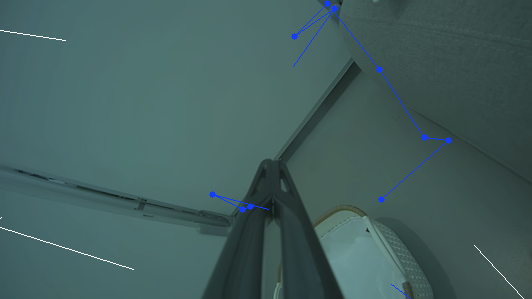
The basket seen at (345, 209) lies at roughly 0.43 m from the camera.
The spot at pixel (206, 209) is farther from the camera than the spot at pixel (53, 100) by 0.48 m.
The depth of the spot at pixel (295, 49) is 0.65 m.
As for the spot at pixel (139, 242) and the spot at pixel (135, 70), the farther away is the spot at pixel (139, 242).
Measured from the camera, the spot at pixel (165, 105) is 0.70 m away.
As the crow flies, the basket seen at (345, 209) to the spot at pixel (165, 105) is 0.66 m.
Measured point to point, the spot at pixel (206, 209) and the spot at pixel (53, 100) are 0.73 m apart.
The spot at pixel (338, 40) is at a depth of 0.66 m.
